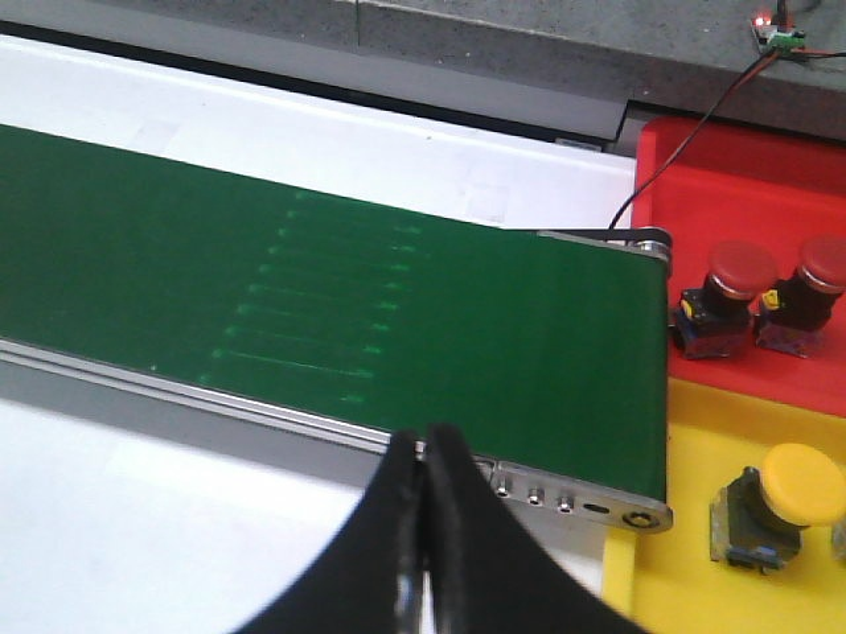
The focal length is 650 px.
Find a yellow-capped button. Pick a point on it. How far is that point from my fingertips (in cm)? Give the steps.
Where the fingertips would meet: pixel (435, 480), depth ≈ 11.7 cm
Yellow-capped button: pixel (803, 482), depth ≈ 29.0 cm
Ahead = object depth − fingertip depth = 29.0 − 11.7 = 17.3 cm
Right of the fingertips ≈ 16.6 cm
Down from the fingertips ≈ 4.8 cm
Straight-line distance = √(ahead² + right² + down²) = √(17.3² + 16.6² + 4.8²) = 24.5 cm
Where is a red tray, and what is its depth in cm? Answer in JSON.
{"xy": [771, 190], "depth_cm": 52.6}
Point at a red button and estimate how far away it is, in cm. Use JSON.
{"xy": [744, 267], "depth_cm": 36.8}
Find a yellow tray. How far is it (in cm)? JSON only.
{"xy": [662, 580], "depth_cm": 33.5}
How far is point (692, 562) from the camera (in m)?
0.341
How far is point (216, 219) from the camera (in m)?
0.382
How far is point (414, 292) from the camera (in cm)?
35.5
